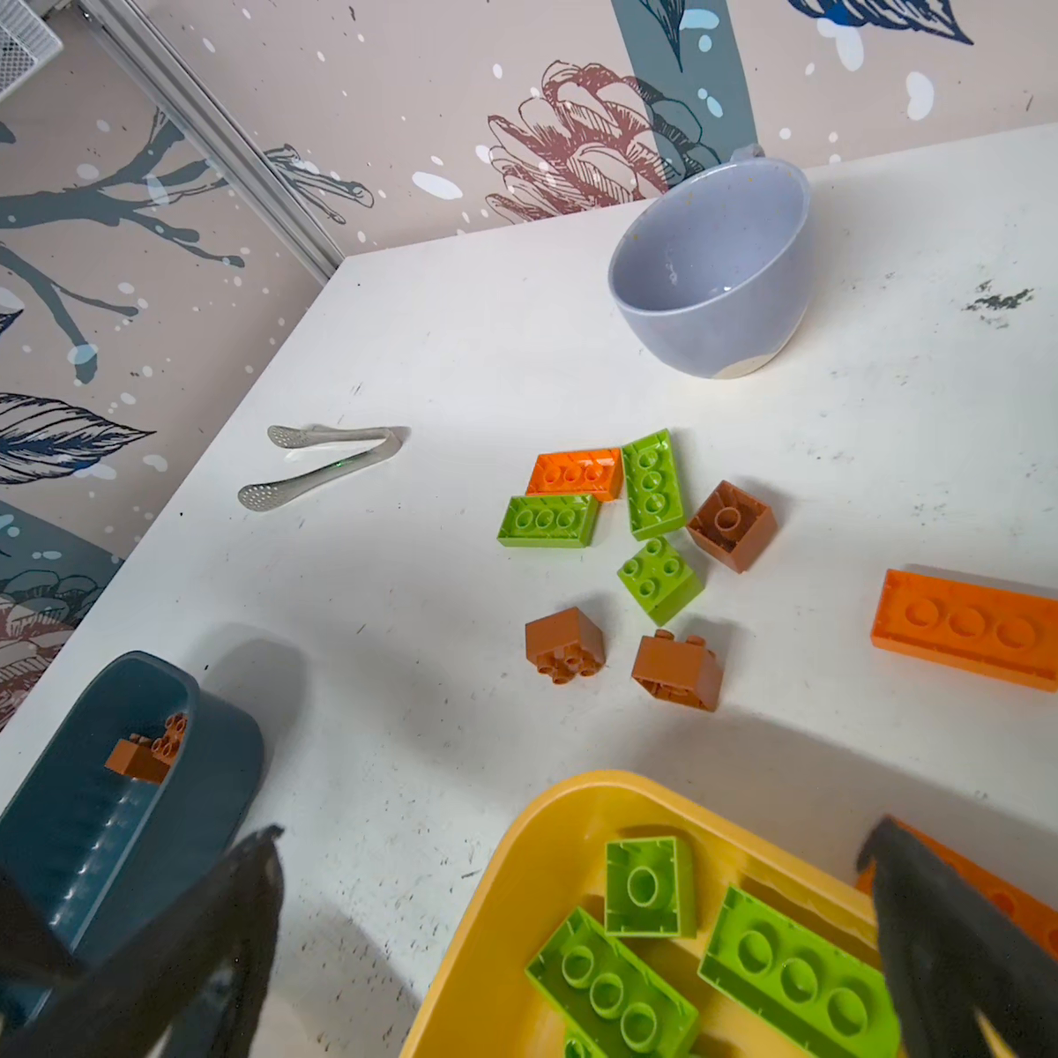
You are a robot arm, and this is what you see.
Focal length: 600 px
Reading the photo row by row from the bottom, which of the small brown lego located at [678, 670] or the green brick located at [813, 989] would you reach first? the green brick
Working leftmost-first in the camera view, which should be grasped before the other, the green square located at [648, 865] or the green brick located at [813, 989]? the green square
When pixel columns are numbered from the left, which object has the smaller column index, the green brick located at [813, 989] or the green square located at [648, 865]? the green square
